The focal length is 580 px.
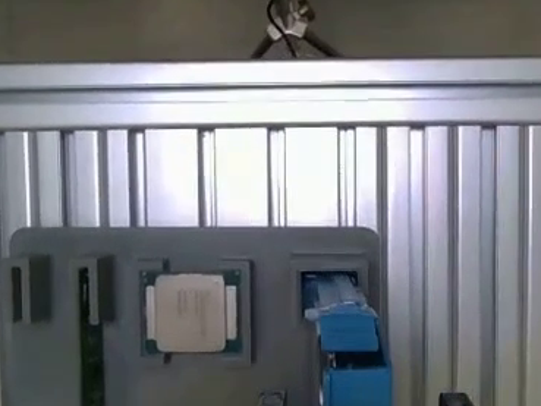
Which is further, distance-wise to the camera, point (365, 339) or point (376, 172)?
point (376, 172)

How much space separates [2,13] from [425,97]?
3.722 ft

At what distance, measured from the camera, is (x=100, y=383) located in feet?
1.062

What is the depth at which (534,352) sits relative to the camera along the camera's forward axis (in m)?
0.312

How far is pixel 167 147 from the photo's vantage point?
1.086 ft

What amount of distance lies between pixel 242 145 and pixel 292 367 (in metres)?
0.127

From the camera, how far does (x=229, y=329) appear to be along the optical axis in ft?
1.015

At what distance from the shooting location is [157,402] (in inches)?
12.81

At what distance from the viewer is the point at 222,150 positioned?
0.329 metres

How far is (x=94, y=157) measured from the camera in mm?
334

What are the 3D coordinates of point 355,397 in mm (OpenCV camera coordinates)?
(25, 57, 163)

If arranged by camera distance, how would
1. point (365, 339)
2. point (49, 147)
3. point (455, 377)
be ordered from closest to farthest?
point (365, 339)
point (455, 377)
point (49, 147)

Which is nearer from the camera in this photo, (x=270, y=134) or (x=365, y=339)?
(x=365, y=339)

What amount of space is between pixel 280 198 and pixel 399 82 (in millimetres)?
93

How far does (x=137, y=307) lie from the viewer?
0.324 metres

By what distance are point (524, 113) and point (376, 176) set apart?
0.090 meters

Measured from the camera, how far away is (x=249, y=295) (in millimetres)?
311

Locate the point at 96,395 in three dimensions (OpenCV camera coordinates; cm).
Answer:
(-9.6, 10.6, 32.1)

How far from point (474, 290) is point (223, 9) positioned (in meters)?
0.979

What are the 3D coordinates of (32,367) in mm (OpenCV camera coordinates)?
(-132, 92, 329)

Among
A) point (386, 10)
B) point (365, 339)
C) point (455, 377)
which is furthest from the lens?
point (386, 10)
